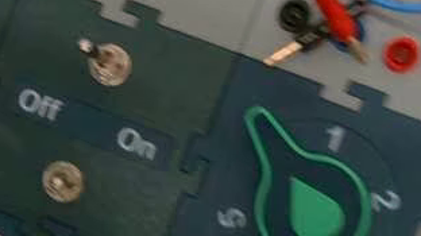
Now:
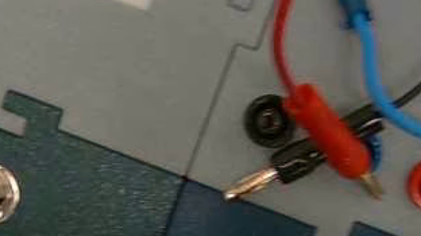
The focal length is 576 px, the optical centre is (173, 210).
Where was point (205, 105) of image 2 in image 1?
[252, 7]
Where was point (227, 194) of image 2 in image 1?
[266, 62]
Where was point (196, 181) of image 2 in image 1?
[246, 55]
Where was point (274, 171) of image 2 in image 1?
[297, 44]
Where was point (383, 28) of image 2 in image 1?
out of view
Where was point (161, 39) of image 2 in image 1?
out of view
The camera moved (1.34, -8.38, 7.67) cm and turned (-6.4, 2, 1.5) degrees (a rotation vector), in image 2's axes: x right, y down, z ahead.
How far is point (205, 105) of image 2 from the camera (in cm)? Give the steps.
Same point in image 1: (252, 7)
Lens distortion: small
Corrected for the turn = (252, 7) rotated by (6.4, -2, -1.5) degrees = (228, -69)
Parallax in y = -69 - 105 = -174 px
Pixels from centre = -69 - 210 = -279 px
Depth = (focal length × move down - pixels from centre × move ahead) / parallax = (576 × (-8.38) - (-279) × 7.67) / (-174) = (-4826.88 - (-2139.93)) / (-174) = -2686.95 / (-174) = 15.4 cm
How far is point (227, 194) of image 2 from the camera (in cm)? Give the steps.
Same point in image 1: (266, 62)
Lens distortion: small
Corrected for the turn = (266, 62) rotated by (6.4, -2, -1.5) degrees = (244, -10)
Parallax in y = -10 - 194 = -204 px
Pixels from centre = -10 - 210 = -220 px
Depth = (focal length × move down - pixels from centre × move ahead) / parallax = (576 × (-8.38) - (-220) × 7.67) / (-204) = (-4826.88 - (-1687.4)) / (-204) = -3139.48 / (-204) = 15.4 cm
